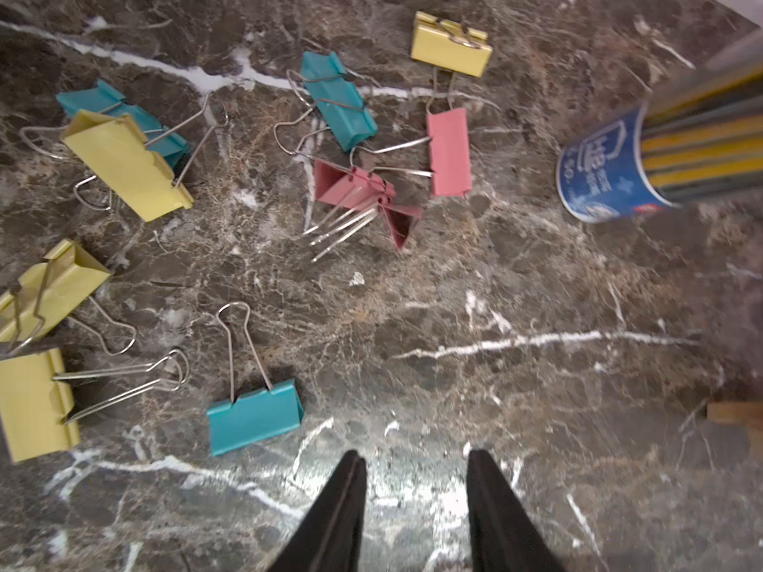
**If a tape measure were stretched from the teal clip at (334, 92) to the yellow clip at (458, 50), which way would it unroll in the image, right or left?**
right

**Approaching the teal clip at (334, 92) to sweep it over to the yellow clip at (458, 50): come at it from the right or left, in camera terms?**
left

